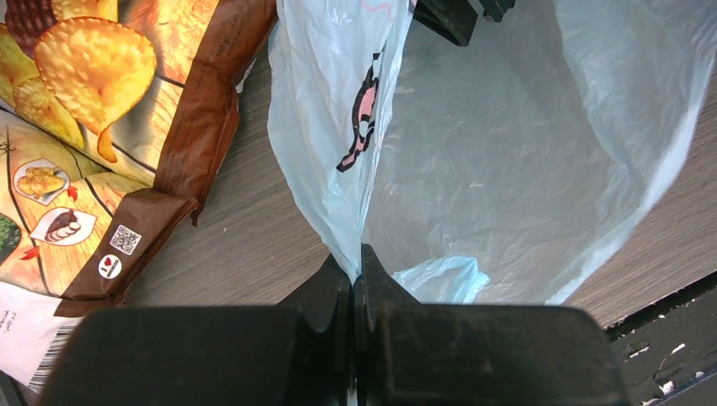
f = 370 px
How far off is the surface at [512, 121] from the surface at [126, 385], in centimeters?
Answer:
Roughly 32.1cm
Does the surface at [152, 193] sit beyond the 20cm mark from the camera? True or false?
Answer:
True
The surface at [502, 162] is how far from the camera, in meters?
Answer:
Roughly 0.306m
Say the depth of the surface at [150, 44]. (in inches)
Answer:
Roughly 8.6in
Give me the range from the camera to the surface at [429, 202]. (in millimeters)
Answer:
Roughly 307mm
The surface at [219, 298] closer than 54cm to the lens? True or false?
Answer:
True
